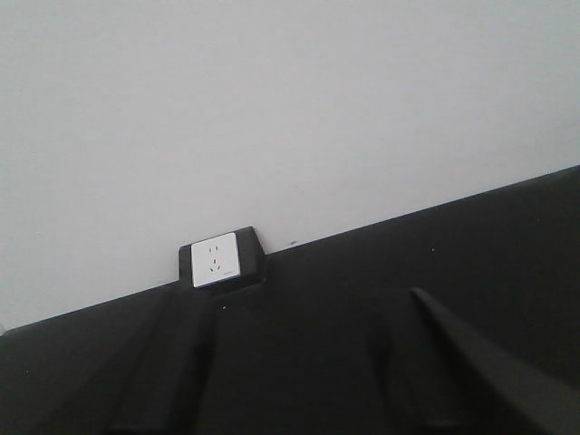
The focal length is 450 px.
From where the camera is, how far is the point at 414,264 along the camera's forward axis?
66.9cm

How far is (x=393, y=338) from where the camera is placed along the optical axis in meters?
0.095

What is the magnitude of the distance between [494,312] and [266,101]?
0.450 m

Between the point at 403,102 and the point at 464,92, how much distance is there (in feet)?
0.315

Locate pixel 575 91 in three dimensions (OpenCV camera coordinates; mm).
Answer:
(457, -181, 717)

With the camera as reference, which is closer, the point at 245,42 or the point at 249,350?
the point at 249,350

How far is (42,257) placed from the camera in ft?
2.785

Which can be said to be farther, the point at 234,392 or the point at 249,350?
the point at 249,350

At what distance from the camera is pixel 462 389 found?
7.9 centimetres

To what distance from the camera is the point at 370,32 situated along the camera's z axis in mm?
682

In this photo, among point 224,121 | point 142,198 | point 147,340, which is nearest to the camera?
point 147,340

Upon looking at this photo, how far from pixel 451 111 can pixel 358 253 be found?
277mm

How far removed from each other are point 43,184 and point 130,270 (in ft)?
0.715

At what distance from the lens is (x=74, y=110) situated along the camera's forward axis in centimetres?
73.2

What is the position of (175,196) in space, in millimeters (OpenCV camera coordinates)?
(-203, -14, 795)

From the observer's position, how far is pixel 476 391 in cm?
7.6

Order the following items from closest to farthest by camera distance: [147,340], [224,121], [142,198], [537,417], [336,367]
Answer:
[537,417] < [147,340] < [336,367] < [224,121] < [142,198]

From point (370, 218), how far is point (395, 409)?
0.733 m

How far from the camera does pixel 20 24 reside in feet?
2.233

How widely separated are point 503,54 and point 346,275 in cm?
42.0

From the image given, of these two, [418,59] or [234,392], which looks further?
[418,59]

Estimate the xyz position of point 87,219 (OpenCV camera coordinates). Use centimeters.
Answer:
(-36.6, 2.9, 81.5)

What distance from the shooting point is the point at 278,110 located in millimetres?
731
